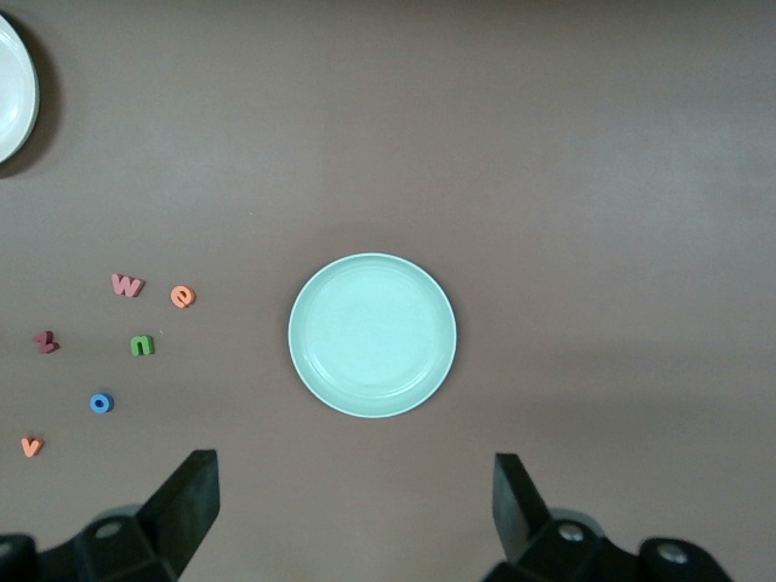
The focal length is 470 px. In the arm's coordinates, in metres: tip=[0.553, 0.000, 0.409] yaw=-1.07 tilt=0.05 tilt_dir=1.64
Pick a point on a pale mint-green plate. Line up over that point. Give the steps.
Pale mint-green plate: at (372, 320)
Where the gripper would land: (393, 310)
Offset right in the picture: about -0.026 m
Offset up in the picture: about -0.013 m
Picture right, in the arm's axes = (cos(yaw), sin(yaw)) = (cos(-1.07), sin(-1.07)) = (0.480, -0.877)
Picture up, in the arm's axes = (-sin(yaw), cos(yaw)) = (0.877, 0.480)
Move = offset right * picture right + offset up * picture up = -0.026 * (0.480, -0.877) + (-0.013) * (0.877, 0.480) = (-0.024, 0.017) m
Target = tip + move = (0.553, 0.000) + (-0.024, 0.017) = (0.529, 0.017) m
Length of the move = sqrt((-0.024)^2 + 0.017^2) = 0.029 m
Lined up before the move (within 0.02 m)? 0.029 >= 0.02, so no
